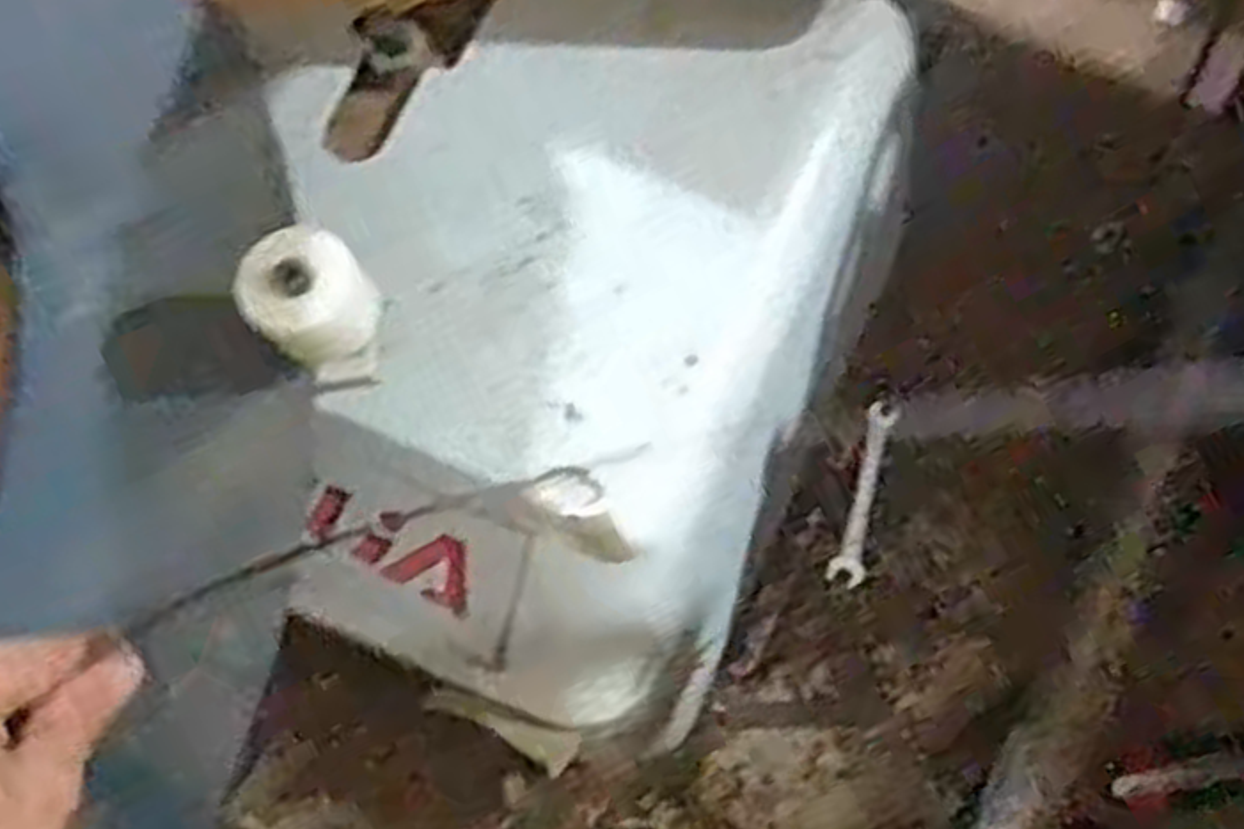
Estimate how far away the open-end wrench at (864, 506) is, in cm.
81.4
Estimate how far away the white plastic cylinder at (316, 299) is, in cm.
47.5
